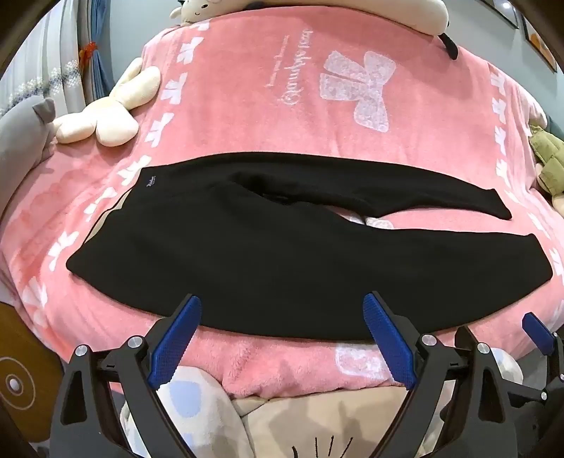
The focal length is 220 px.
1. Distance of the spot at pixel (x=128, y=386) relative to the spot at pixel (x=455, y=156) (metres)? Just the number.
0.752
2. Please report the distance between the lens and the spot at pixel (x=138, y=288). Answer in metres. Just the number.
0.221
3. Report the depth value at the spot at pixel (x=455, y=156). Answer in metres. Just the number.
0.463
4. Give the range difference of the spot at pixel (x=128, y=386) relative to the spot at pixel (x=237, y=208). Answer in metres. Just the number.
-0.261
